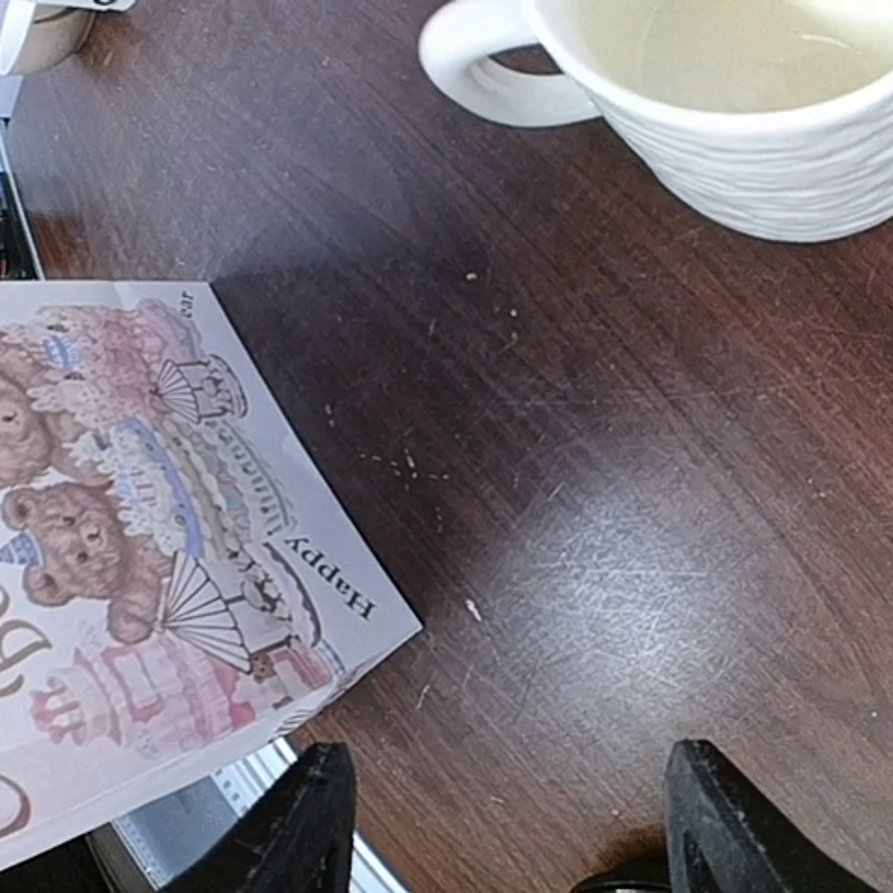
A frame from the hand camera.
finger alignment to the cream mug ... 5.9 cm right, 9.3 cm up
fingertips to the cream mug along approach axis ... 5.1 cm
